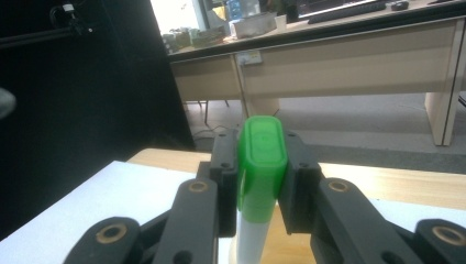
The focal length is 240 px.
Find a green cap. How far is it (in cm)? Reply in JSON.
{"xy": [263, 156], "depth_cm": 8.3}
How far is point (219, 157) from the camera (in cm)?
8.2
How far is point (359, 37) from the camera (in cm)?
123.1
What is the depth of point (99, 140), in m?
1.083
